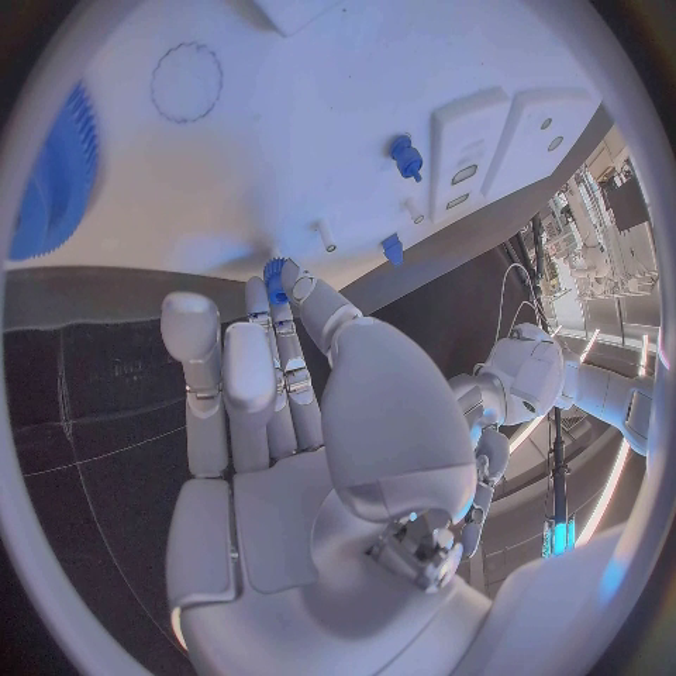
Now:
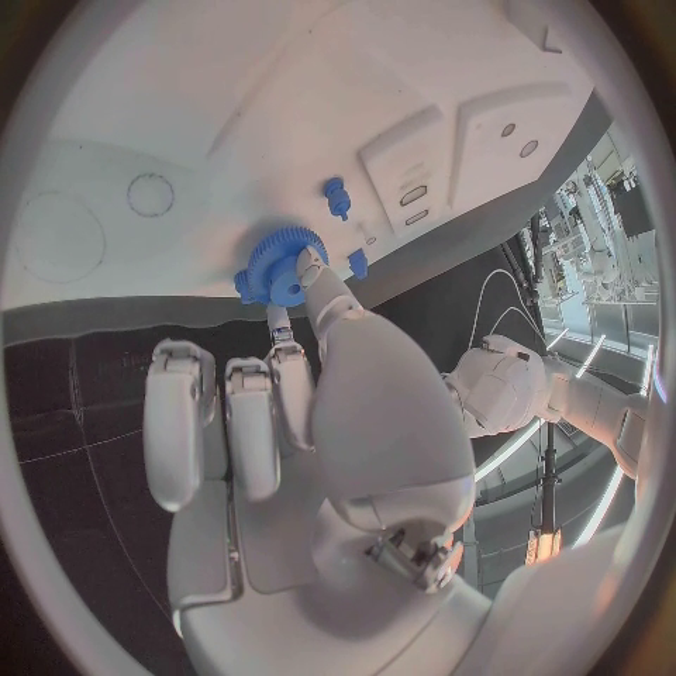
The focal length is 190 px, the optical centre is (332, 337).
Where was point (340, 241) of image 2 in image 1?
[380, 221]
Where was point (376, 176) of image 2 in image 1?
[444, 145]
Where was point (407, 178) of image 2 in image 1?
[466, 154]
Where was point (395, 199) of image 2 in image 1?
[449, 175]
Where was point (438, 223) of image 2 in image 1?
[468, 211]
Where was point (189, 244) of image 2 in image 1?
[219, 190]
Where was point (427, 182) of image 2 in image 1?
[479, 162]
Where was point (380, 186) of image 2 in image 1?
[443, 157]
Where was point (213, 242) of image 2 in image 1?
[250, 194]
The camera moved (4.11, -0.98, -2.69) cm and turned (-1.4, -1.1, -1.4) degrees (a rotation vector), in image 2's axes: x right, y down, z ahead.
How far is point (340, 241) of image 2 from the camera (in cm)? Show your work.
Match in image 1: (380, 221)
Lens distortion: too large to triangulate
Depth ~ 17.7 cm
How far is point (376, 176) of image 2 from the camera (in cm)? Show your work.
Match in image 1: (444, 145)
Lens distortion: too large to triangulate
Depth ~ 10.1 cm
